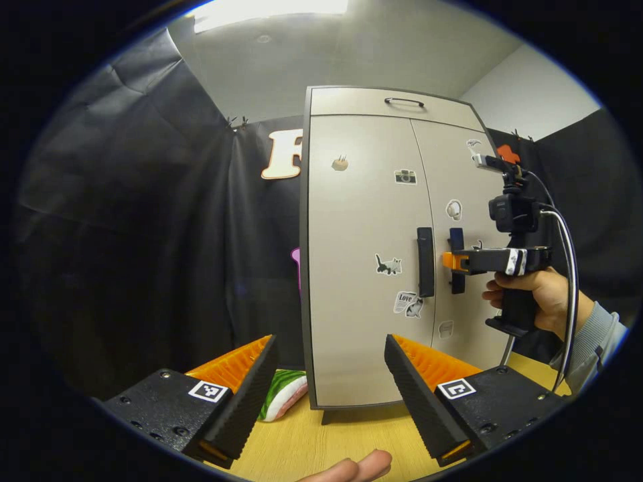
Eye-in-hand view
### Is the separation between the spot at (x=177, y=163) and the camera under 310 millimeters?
No.

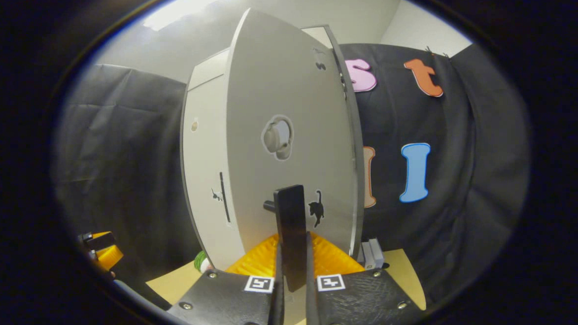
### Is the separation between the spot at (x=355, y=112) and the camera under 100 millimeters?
No.

